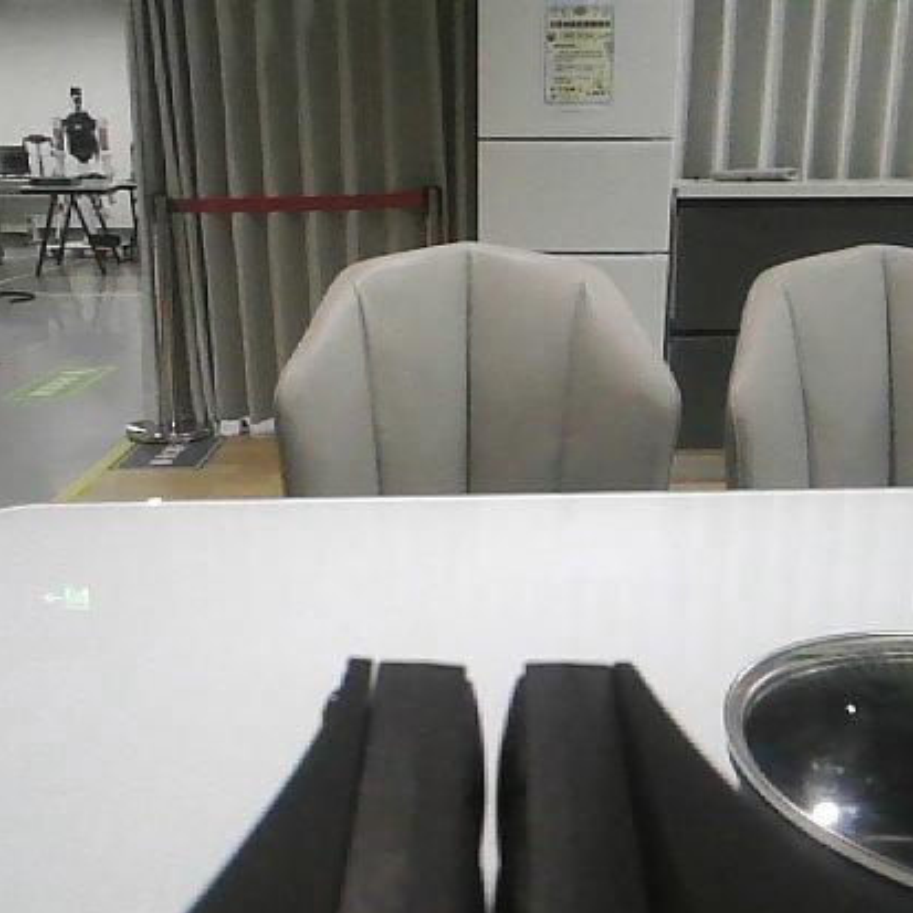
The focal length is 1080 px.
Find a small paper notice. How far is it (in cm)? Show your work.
Position in the image: (586, 54)
Edge pixels: (544, 55), (613, 55)
Size in pixels = 613 − 544 = 69 px
Actual size ≈ 19.0 cm
Depth = focal length × actual size / size in pixels = 1080 × 19.0 / 69 = 297.4 cm
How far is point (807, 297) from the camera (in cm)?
134.5
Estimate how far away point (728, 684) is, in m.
0.58
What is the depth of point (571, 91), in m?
3.06
